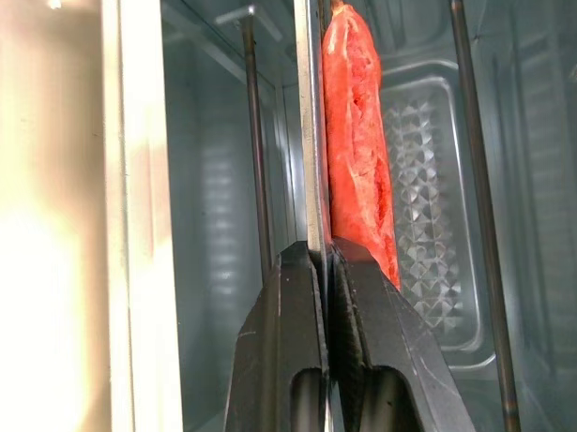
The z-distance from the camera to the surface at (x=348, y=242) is 8.9 centimetres.
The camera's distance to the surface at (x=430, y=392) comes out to 5.5 centimetres.
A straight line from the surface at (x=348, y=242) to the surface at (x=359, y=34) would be 5.8 centimetres long.
